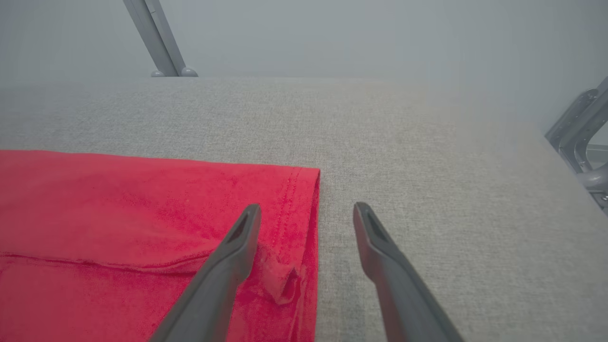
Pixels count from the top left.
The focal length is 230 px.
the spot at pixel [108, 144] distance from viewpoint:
7.9 inches
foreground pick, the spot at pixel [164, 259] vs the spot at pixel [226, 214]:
The spot at pixel [164, 259]
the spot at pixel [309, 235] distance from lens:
5.2 inches
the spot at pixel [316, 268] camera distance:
4.8 inches
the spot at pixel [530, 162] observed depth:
7.4 inches
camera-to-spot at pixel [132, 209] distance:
5.6 inches
